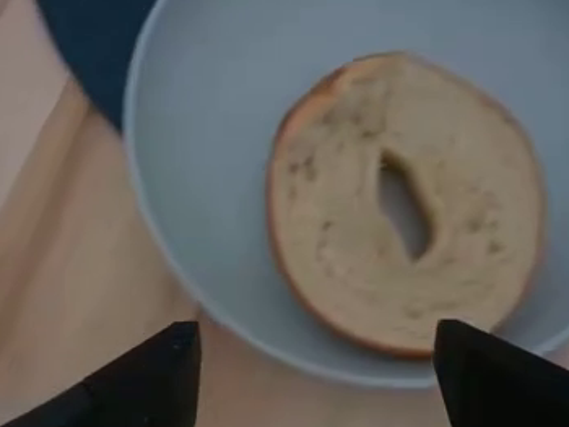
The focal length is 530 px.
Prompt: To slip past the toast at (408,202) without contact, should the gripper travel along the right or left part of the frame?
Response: left

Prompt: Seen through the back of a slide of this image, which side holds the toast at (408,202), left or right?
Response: left

